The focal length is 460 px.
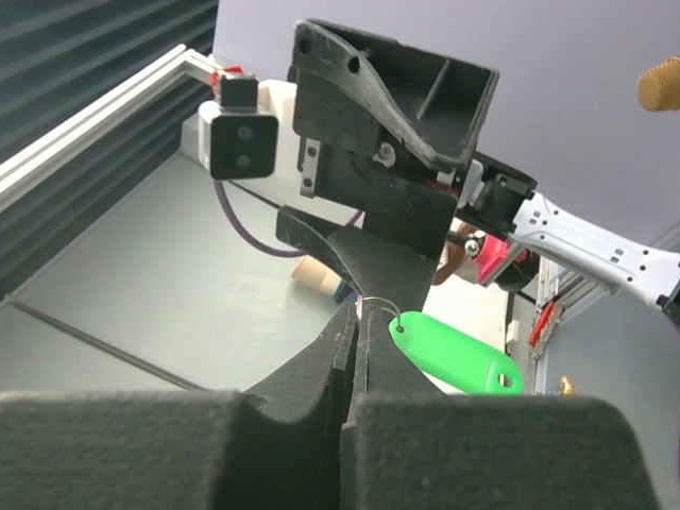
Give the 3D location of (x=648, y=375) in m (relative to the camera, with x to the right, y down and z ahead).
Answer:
(0.463, 0.181, 0.650)

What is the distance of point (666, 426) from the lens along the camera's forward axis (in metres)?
0.58

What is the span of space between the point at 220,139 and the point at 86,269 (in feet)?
10.05

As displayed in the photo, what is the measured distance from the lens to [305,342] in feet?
9.75

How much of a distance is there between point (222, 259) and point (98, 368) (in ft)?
3.20

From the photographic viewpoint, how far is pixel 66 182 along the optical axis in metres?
2.92

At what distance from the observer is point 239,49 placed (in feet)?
2.74

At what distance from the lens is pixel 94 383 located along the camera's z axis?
2590 mm

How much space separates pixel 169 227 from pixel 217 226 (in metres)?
0.31

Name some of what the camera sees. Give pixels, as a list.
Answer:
- thin silvery keyring (383, 305)

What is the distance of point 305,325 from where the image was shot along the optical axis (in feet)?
10.01

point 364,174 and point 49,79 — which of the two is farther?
point 49,79

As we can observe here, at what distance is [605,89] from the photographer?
2.110ft

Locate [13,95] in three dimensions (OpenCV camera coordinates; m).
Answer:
(-1.627, -0.800, 2.425)

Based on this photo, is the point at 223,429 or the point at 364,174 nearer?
the point at 223,429

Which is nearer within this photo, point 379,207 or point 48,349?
point 379,207

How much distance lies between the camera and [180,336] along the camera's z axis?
9.244 feet

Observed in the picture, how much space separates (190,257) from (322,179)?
303.4cm
